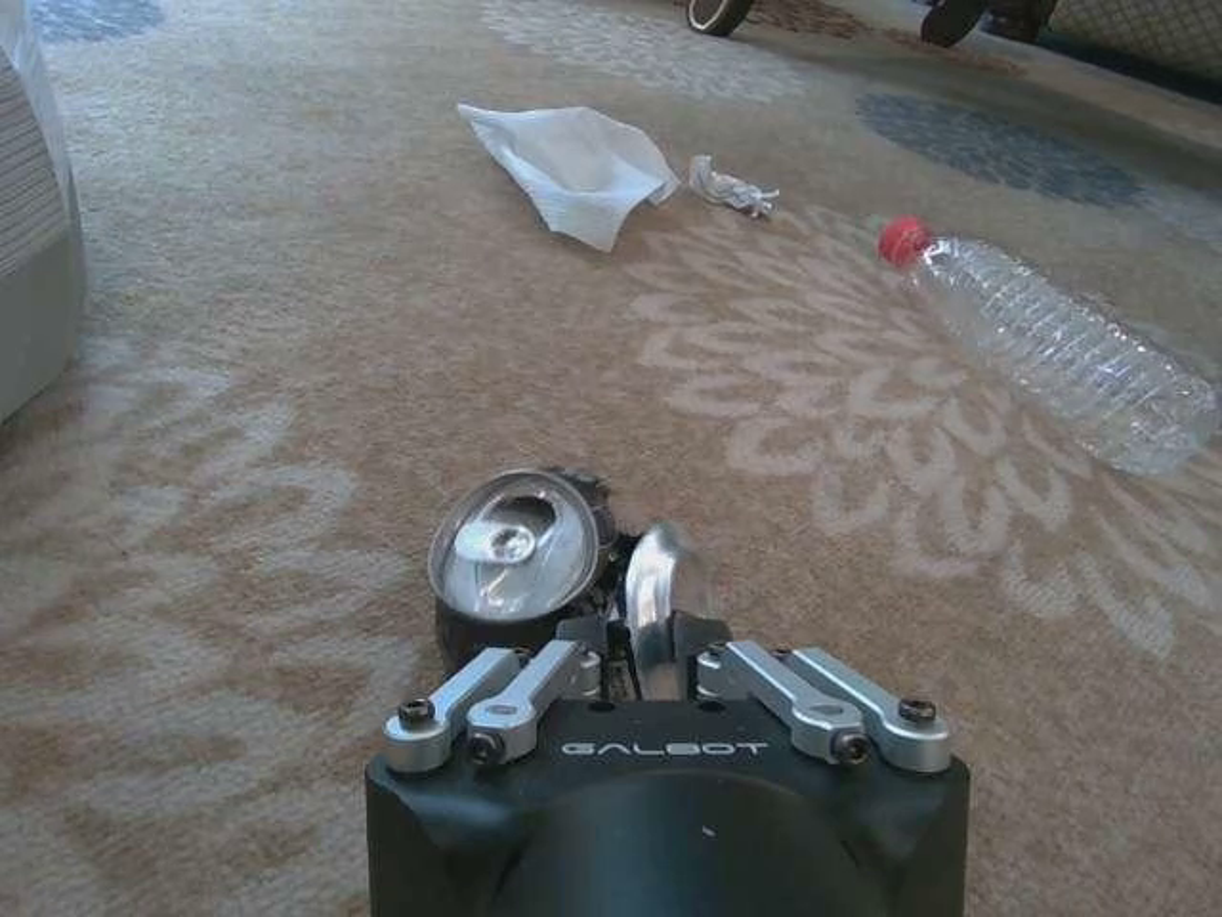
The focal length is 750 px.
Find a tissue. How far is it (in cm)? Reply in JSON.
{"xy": [569, 170], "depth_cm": 53.4}
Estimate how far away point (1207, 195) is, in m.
0.927
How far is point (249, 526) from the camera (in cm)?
26.8
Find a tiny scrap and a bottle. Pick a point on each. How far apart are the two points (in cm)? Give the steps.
Tiny scrap: pixel (736, 186), depth ≈ 59.8 cm
Bottle: pixel (1054, 342), depth ≈ 42.5 cm
Gap across the image ≈ 21.6 cm
Depth gap = 59.8 - 42.5 = 17.3 cm
Straight-line distance = √(gap across the image² + depth gap²) = √(21.6² + 17.3²) = 27.7 cm
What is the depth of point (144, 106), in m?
0.543
